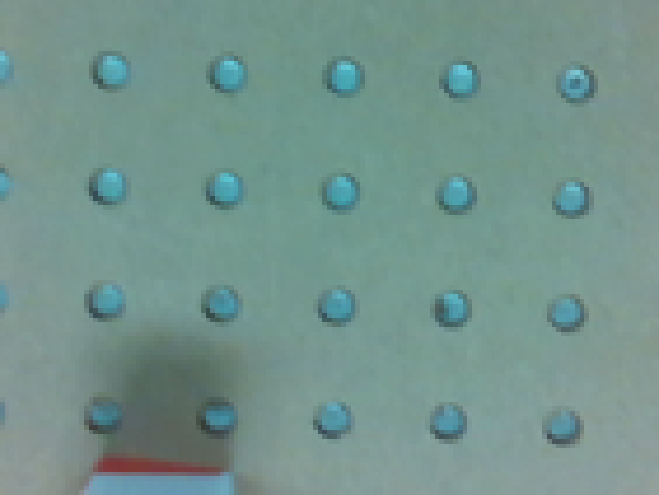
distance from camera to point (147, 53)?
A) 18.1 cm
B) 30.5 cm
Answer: B) 30.5 cm
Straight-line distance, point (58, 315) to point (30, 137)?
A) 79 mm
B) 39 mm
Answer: B) 39 mm
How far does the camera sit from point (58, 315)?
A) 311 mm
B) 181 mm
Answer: A) 311 mm
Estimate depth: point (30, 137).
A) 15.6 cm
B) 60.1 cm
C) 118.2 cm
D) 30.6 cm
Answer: D) 30.6 cm
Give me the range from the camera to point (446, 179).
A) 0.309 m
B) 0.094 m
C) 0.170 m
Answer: A) 0.309 m
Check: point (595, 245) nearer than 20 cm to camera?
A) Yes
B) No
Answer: B) No
